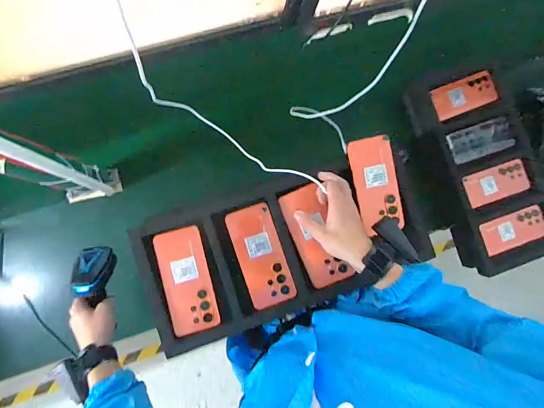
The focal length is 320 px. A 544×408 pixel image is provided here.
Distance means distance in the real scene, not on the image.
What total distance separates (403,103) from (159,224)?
709 millimetres

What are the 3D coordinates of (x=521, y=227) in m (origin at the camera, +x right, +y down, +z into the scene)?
(0.580, 0.055, 0.756)

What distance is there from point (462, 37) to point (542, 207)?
0.447m

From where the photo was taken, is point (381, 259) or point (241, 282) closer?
point (381, 259)

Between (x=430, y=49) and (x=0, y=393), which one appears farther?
(x=0, y=393)

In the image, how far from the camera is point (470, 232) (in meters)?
0.743

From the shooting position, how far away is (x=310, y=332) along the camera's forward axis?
47.5 centimetres

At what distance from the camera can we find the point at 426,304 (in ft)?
1.333

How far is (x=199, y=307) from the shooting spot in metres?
0.538

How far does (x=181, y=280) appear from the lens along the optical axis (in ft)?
1.776

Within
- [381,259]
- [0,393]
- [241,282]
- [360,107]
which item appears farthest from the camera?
[0,393]

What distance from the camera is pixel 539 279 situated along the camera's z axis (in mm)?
1552

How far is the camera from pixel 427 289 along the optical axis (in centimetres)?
41.5

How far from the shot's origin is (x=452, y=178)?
767 mm

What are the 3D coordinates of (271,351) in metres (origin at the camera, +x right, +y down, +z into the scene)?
(-0.002, 0.219, 0.484)

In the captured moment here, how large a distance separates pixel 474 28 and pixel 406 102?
0.704 ft

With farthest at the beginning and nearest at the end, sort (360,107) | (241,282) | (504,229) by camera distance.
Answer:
(360,107) > (504,229) > (241,282)

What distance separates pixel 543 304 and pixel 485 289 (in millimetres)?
255

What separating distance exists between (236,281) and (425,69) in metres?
0.702

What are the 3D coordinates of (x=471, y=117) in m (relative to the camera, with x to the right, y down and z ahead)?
(0.493, -0.214, 0.796)

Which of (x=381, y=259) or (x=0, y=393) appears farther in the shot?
(x=0, y=393)

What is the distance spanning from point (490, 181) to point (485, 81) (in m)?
0.245

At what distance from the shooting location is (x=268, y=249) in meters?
0.557
